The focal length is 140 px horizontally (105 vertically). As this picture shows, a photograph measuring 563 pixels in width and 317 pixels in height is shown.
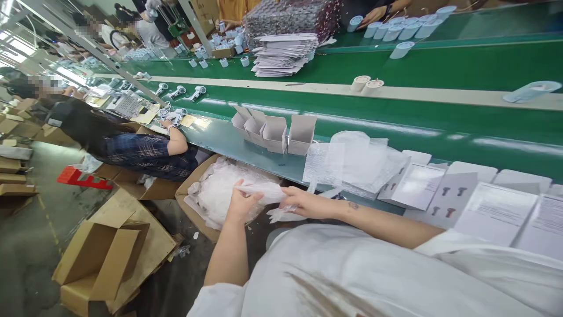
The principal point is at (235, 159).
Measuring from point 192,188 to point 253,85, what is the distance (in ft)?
3.14

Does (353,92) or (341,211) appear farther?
(353,92)

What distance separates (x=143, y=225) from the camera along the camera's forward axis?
4.392 feet

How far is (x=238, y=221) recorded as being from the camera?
1.106 feet

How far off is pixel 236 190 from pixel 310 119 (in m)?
0.36

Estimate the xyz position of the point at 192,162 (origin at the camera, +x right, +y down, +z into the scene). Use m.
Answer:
(-0.330, 0.033, 1.052)

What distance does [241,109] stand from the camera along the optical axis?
567mm

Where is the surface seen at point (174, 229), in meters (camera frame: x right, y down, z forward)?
(-0.652, 0.977, 1.457)

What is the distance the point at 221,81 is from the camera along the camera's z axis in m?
1.01

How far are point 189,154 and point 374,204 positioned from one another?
102.4 cm

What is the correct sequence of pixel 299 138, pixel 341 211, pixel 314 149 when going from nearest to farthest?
pixel 341 211 → pixel 299 138 → pixel 314 149

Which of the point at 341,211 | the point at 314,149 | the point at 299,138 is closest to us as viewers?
the point at 341,211

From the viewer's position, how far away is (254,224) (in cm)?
122.9

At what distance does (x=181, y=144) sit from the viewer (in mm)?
791

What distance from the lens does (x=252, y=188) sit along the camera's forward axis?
14.68 inches

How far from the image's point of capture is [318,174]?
0.55m

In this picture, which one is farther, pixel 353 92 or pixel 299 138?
pixel 353 92

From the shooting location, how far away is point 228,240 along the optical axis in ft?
1.07

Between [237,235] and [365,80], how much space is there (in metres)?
0.93

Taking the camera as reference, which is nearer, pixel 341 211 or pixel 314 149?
pixel 341 211

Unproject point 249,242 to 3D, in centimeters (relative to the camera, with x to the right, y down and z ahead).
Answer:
(12.0, 101.4, 127.7)

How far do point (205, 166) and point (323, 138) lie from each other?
0.67 meters

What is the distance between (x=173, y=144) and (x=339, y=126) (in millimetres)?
816
